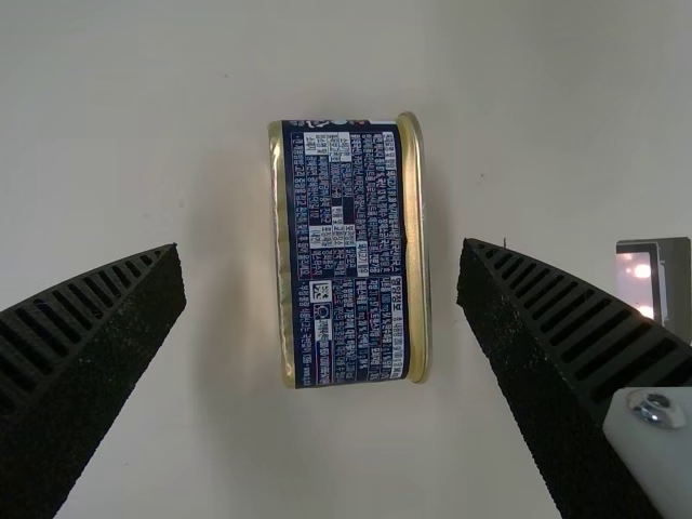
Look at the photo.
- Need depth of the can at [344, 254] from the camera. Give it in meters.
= 0.140
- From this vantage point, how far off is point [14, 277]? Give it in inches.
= 6.6
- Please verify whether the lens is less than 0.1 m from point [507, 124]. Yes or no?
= no
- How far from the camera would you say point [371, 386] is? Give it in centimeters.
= 20.0
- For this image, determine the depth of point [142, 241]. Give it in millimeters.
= 176
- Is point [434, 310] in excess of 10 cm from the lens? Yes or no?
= yes
